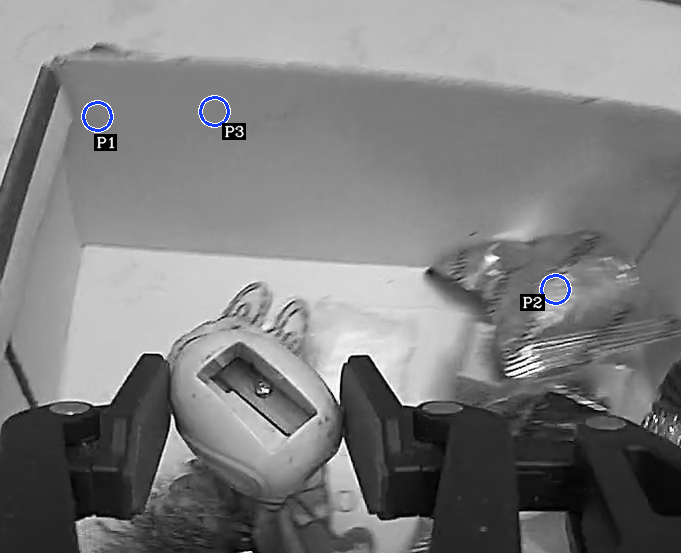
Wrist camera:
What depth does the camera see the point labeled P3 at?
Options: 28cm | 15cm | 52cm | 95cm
28cm
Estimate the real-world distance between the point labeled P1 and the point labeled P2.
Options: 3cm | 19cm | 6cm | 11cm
19cm
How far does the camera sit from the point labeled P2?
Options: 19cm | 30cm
30cm
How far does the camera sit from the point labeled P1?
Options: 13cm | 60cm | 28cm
28cm
